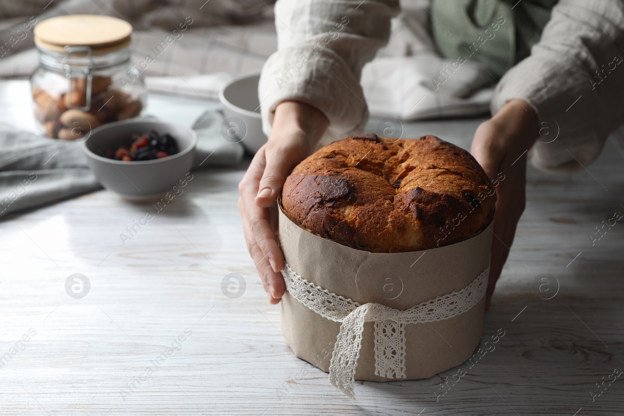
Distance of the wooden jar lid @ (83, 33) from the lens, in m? 0.95 metres
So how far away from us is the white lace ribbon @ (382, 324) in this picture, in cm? 63 centimetres
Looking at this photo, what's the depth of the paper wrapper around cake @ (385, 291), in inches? 24 inches
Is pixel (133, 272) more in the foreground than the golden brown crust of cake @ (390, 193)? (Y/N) N
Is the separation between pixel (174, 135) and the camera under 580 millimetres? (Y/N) N
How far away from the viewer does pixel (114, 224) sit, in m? 0.84 metres
